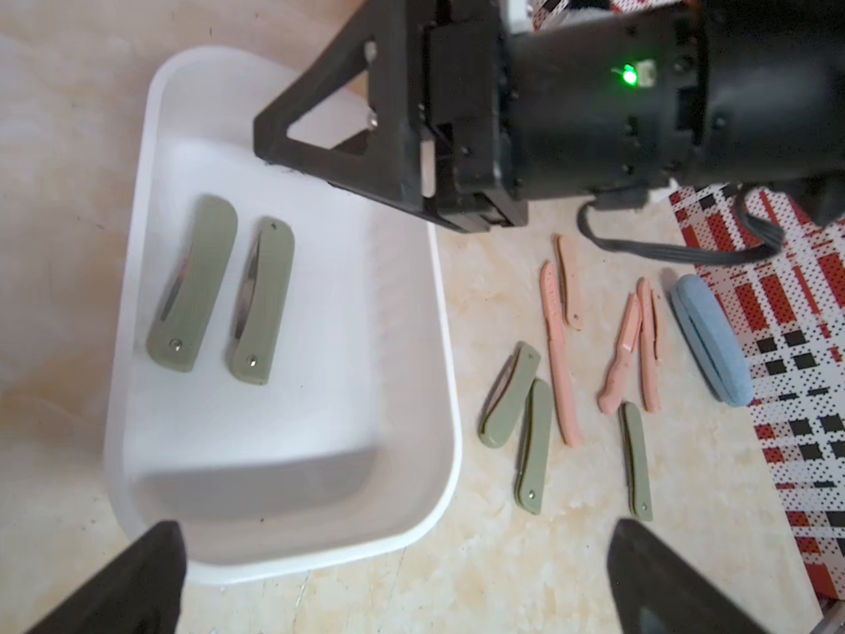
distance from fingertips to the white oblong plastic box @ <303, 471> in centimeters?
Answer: 16.9 cm.
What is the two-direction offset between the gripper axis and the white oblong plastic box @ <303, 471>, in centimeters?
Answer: 5.1 cm left; 11.0 cm down.
